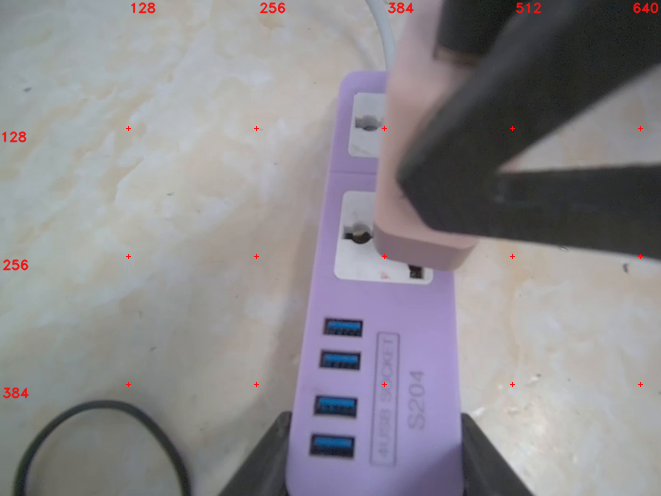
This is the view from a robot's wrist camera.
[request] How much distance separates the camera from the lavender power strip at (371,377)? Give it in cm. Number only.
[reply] 7.5
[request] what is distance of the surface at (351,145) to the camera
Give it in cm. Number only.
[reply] 10.7
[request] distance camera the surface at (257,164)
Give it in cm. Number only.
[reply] 14.7
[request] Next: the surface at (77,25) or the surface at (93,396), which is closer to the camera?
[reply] surface at (93,396)
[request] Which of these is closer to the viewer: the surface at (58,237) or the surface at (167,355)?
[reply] surface at (167,355)
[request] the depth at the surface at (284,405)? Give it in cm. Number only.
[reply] 10.4
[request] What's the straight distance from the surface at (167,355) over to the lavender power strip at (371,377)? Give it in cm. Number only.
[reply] 8.4
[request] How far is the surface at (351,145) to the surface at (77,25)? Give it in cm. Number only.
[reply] 21.1
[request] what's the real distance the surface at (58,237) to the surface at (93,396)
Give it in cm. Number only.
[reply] 7.0
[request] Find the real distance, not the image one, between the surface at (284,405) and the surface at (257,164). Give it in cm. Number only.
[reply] 10.5
